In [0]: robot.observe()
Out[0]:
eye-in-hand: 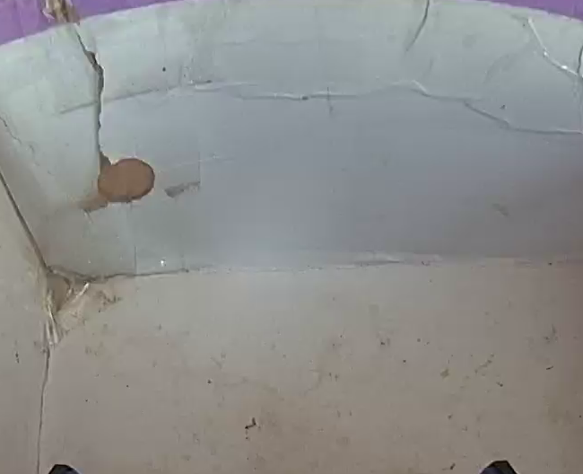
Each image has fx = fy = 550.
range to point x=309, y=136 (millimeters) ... 187
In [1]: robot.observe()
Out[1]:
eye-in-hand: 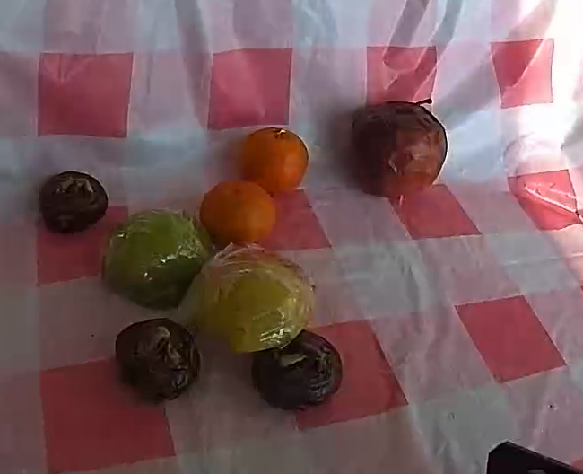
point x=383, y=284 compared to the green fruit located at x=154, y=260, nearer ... green fruit located at x=154, y=260
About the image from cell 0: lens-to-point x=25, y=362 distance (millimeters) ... 172
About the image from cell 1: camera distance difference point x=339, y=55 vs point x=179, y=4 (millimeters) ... 60
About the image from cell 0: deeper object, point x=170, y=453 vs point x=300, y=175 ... point x=300, y=175
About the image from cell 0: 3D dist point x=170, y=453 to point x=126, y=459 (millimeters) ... 16
